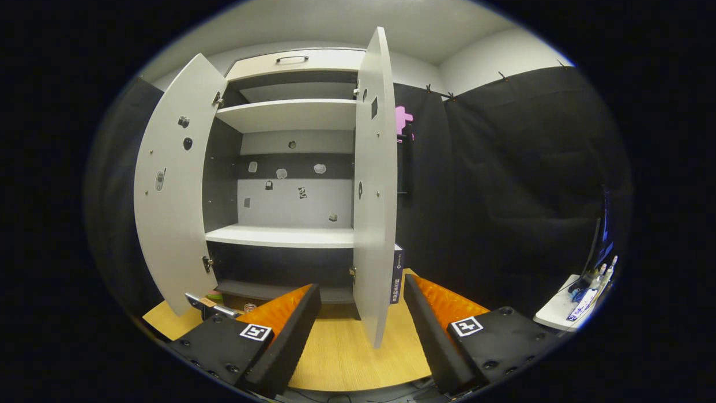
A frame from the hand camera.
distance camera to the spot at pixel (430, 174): 104.4 centimetres
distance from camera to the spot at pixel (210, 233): 46.0 centimetres
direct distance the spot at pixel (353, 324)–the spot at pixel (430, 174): 97.2 centimetres
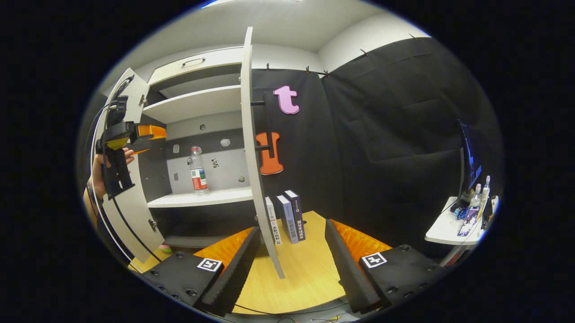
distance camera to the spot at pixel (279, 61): 124.7 centimetres
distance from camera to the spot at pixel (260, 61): 116.5 centimetres
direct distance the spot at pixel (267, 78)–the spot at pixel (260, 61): 52.9 centimetres
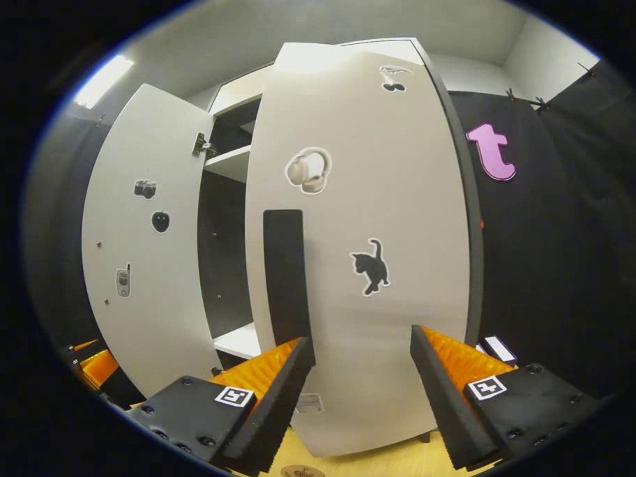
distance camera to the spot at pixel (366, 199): 25.6 centimetres
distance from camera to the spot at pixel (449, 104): 23.3 centimetres
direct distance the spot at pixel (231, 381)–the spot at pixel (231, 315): 49.9 centimetres
